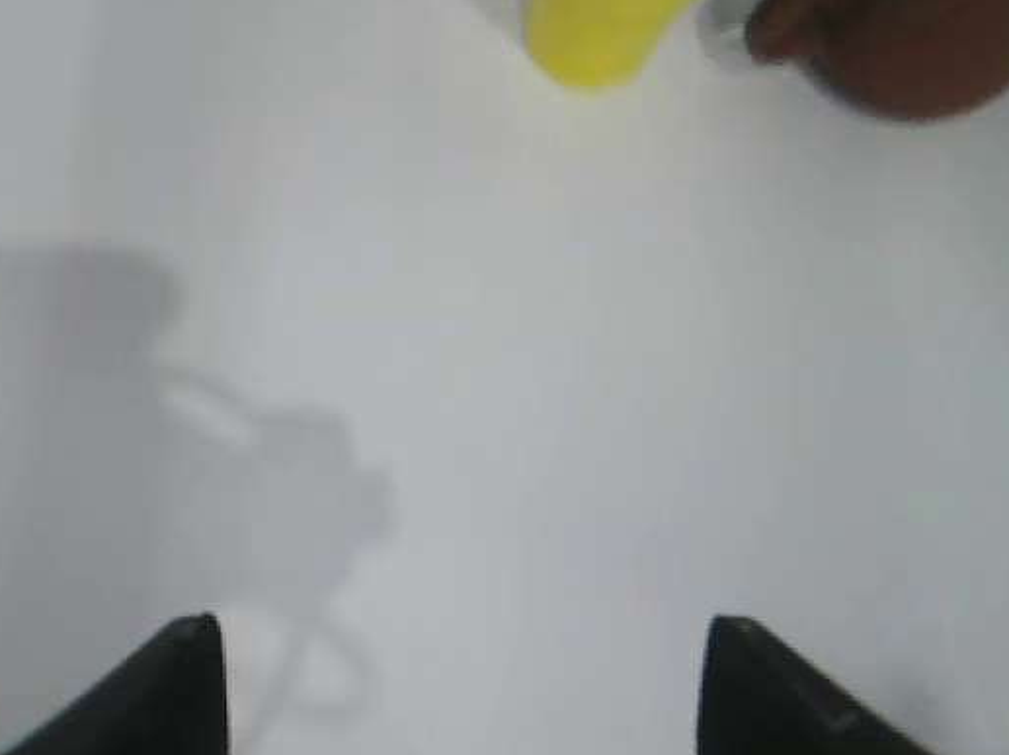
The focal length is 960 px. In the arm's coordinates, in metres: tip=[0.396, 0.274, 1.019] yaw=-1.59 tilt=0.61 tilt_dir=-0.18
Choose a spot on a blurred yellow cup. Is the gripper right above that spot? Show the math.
Blurred yellow cup: at (600, 36)
Where the gripper would land: (381, 665)
Gap right in the picture ≈ 0.071 m
Gap up in the picture ≈ 0.213 m
Picture right, in the arm's axes = (cos(yaw), sin(yaw)) = (cos(-1.59), sin(-1.59)) = (-0.019, -1.000)
Picture up, in the arm's axes = (-sin(yaw), cos(yaw)) = (1.000, -0.019)
Move = gap right × picture right + gap up × picture up = 0.071 × (-0.019, -1.000) + 0.213 × (1.000, -0.019) = (0.212, -0.075) m
New position = tip + move = (0.396, 0.274) + (0.212, -0.075) = (0.608, 0.199) m
Distance to move = √(0.212² + (-0.075)²) = 0.225 m
Lined up (within 0.02 m)? 0.225 ≥ 0.02, so no
